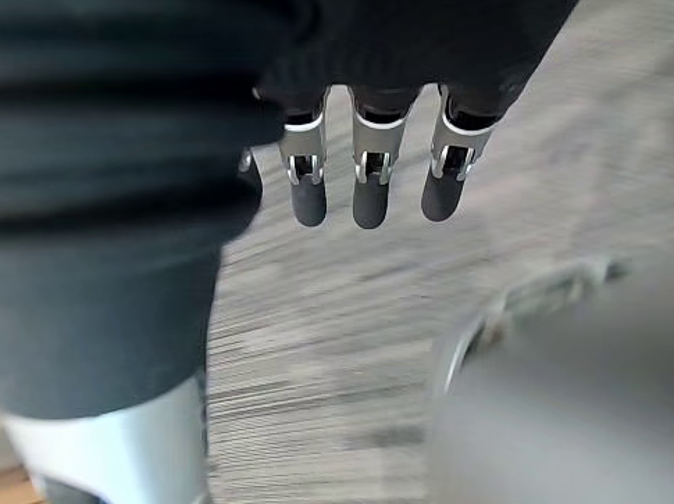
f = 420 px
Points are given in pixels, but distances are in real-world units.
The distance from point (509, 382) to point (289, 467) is 0.611 m.
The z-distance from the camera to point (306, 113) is 0.142 m.
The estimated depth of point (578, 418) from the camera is 0.117 m.
